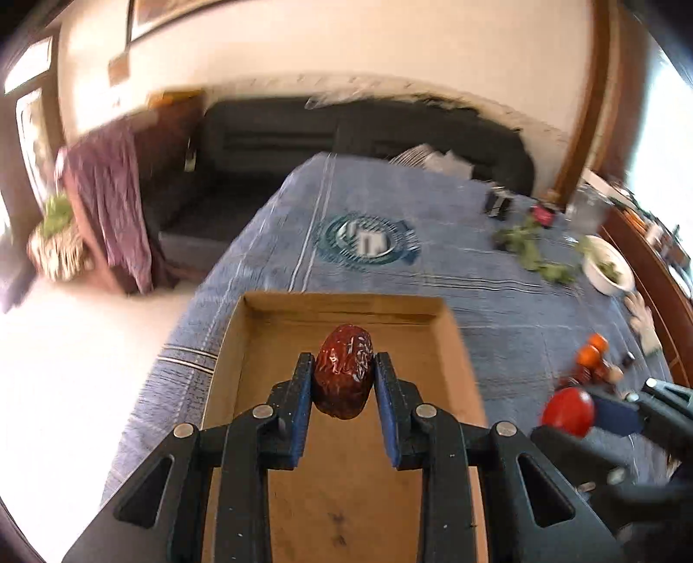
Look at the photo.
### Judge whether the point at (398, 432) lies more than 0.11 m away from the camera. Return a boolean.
False

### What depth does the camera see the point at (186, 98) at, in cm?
Around 106.7 cm.

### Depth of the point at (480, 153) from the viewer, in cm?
Somewhere near 106.7 cm.

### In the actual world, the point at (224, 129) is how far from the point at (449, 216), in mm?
Looks like 1325 mm.

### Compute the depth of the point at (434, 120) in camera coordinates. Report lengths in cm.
Estimated at 103.7 cm.

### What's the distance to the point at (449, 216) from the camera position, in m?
It's about 0.452 m away.

